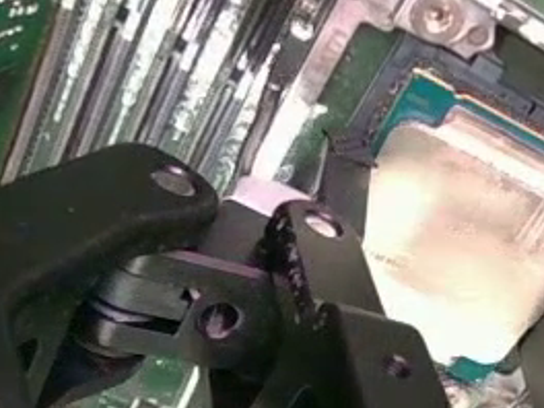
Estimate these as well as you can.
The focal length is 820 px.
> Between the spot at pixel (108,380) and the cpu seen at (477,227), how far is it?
Roughly 70 mm.
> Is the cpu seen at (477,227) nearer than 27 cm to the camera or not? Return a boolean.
true
